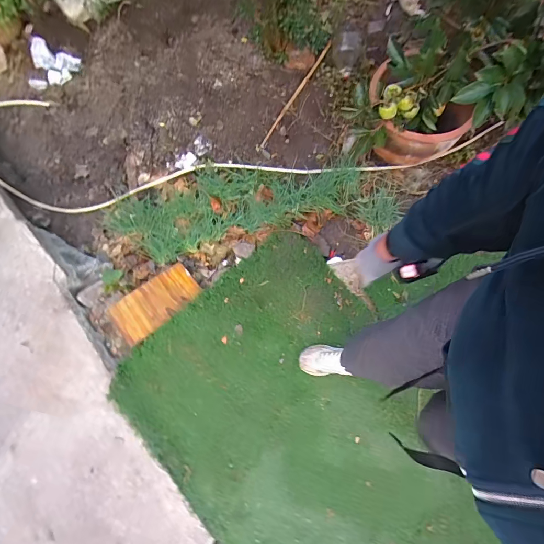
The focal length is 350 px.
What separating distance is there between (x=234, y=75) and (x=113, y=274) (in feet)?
3.443

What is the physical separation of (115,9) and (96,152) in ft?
2.740

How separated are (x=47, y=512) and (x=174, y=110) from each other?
1.556m

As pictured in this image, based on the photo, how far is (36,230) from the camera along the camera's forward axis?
4.628 ft

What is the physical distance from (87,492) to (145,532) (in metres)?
0.234

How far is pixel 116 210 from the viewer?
142.2 centimetres

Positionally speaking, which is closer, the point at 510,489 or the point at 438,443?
the point at 510,489

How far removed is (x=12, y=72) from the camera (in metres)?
1.710

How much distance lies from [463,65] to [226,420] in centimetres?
148.8

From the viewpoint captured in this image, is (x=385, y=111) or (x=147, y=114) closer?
(x=385, y=111)

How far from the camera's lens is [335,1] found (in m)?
1.921

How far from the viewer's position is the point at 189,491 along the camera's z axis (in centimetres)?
111.0

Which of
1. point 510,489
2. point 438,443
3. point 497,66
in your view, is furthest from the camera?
point 497,66

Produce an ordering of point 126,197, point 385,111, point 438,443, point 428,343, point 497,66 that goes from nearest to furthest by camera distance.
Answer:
point 428,343
point 438,443
point 497,66
point 385,111
point 126,197

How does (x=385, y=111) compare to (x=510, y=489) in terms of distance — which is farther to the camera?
(x=385, y=111)

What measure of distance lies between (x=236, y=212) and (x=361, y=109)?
62.8 cm

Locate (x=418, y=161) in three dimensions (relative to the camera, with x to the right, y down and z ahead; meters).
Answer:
(0.637, -0.479, 1.515)

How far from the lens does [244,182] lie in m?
1.494

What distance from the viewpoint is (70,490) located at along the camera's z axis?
3.750 ft

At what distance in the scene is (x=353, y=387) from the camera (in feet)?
4.170

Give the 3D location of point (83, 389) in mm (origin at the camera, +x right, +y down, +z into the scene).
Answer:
(-648, 407, 1200)

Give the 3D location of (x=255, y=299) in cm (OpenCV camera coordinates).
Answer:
(-6.6, 10.8, 134.2)

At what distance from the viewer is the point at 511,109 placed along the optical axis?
1081mm
